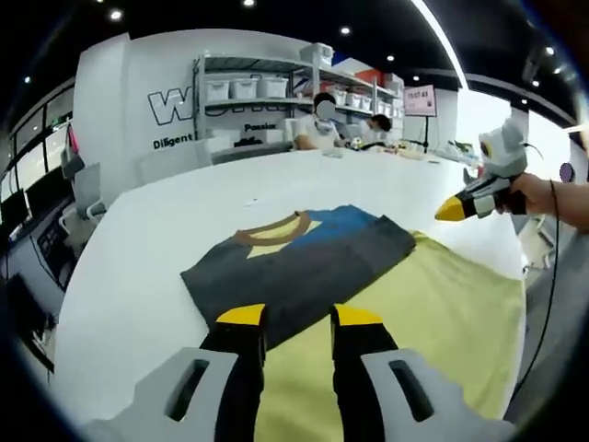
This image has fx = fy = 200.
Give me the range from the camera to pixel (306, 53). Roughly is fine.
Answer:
around 225 cm
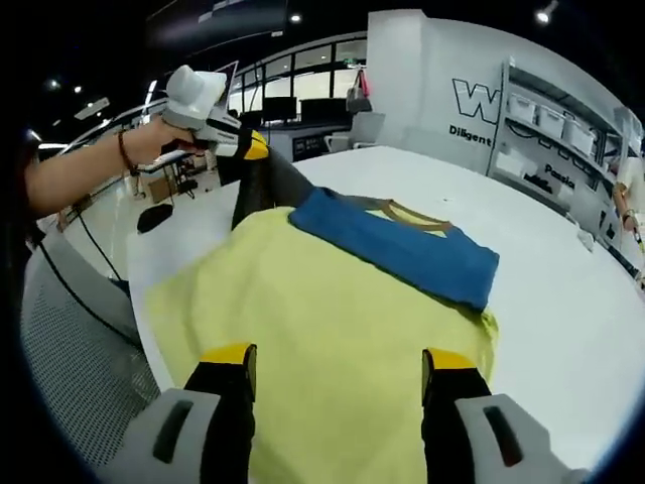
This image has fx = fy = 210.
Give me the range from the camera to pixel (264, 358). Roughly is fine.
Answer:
around 16 cm
